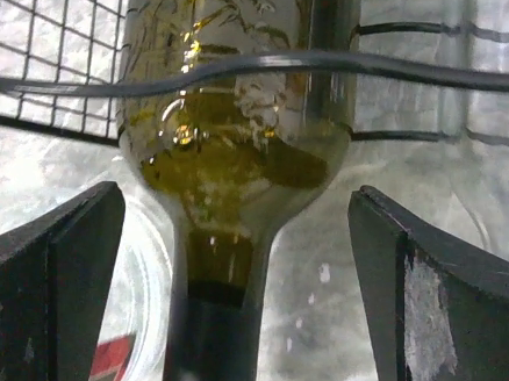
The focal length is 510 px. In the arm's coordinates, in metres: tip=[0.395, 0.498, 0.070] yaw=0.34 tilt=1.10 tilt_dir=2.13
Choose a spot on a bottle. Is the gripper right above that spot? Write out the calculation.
Bottle: pixel (234, 144)
Spot straight below the gripper: (236, 199)
Error right in the picture ~ 0.008 m
Error up in the picture ~ 0.012 m
Picture right, in the arm's axes = (cos(yaw), sin(yaw)) = (cos(0.34), sin(0.34)) = (0.943, 0.333)
Picture up, in the arm's axes = (-sin(yaw), cos(yaw)) = (-0.333, 0.943)
Move = error right * picture right + error up * picture up = 0.008 * (0.943, 0.333) + 0.012 * (-0.333, 0.943) = (0.004, 0.014) m
Target = tip + move = (0.395, 0.498) + (0.004, 0.014) = (0.399, 0.512) m
Distance to move = sqrt(0.004**2 + 0.014**2) = 0.015 m
Lined up (within 0.02 m)? 0.015 < 0.02, so yes
